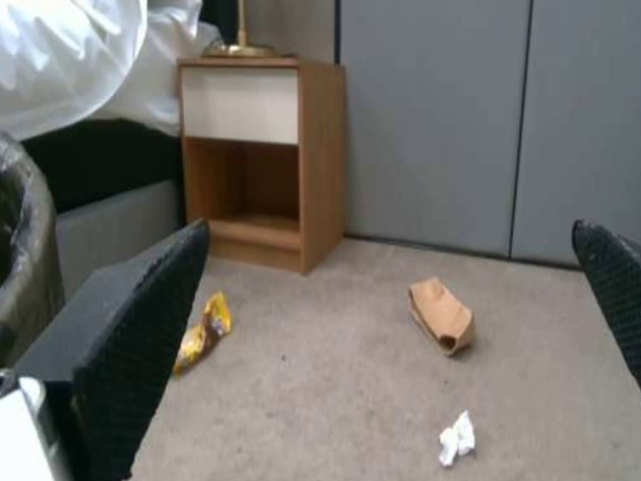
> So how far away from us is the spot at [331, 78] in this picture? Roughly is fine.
1184 mm.
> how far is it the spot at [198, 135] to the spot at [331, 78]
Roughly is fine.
391 mm.
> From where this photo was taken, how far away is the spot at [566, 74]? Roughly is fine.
1045 mm.
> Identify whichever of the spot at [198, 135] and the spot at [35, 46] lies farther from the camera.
The spot at [198, 135].
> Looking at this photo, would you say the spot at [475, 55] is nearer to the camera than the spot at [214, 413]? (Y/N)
N.
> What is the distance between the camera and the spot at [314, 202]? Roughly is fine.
1157 mm.
